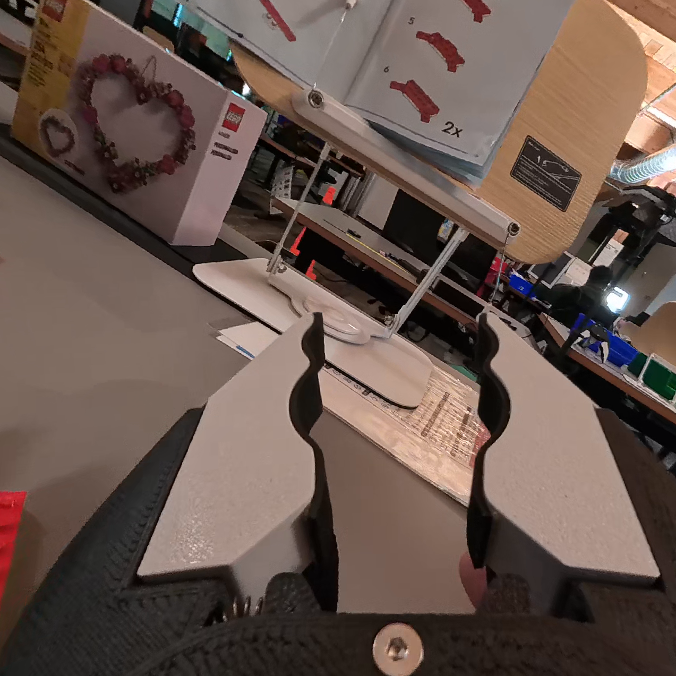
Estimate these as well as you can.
Can you tell me which is farther away, the surface at (601, 448) or the surface at (501, 179)? Answer in a sentence.
Between the surface at (601, 448) and the surface at (501, 179), the one lying at greater depth is the surface at (501, 179).
How far away from the viewer does the surface at (636, 513) sit? Answer in a sentence.
Relative to the camera, the surface at (636, 513) sits at a depth of 2.4 inches.
What's the range from the camera to the surface at (273, 201)? Answer in a sentence.
Along the camera's viewing axis, the surface at (273, 201) is 66.8 inches out.
Tell me the distance from the viewpoint to the surface at (89, 572). Tell me briefly.
The depth of the surface at (89, 572) is 2.6 inches.
Of the surface at (424, 36) and the surface at (248, 383), which lies nearer to the camera? Answer in a sentence.
Of the surface at (424, 36) and the surface at (248, 383), the camera is closer to the surface at (248, 383).
